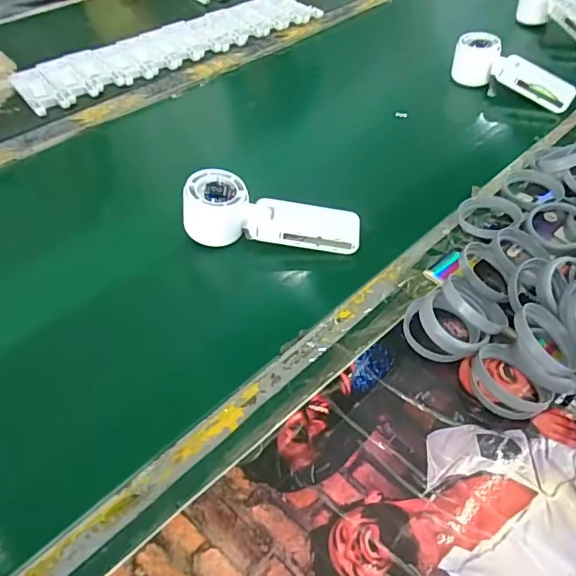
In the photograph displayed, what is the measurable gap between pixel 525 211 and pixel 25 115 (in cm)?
58.5

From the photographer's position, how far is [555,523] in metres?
0.30

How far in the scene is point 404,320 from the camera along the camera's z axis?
0.39 meters

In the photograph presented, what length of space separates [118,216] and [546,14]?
101.6 cm

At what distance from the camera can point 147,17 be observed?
90.1cm

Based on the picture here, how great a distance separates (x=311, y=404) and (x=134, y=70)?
0.54 metres

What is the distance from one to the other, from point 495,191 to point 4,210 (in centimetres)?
85.7

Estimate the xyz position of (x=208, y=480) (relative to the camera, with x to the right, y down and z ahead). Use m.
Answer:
(-0.053, 0.128, 0.324)

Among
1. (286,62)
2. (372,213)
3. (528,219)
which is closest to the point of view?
(528,219)

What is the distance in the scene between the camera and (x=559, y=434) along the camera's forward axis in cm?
34.3

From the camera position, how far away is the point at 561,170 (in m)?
0.51

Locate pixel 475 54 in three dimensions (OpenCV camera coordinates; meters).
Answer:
(0.253, -0.313, 0.662)

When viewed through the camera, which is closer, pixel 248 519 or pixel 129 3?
pixel 248 519

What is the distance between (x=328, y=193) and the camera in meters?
1.67

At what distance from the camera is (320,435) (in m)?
0.34

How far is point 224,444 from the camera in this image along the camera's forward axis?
1.130ft

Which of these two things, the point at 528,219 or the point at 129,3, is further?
the point at 129,3

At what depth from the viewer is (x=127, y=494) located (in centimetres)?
32.3

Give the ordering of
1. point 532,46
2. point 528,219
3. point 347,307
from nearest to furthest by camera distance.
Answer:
point 347,307, point 528,219, point 532,46

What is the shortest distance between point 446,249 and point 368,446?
0.21m

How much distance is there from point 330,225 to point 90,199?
0.87 m

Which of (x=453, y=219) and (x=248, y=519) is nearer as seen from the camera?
(x=248, y=519)

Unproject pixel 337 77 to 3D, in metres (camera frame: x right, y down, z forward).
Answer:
(0.138, -0.585, 1.381)
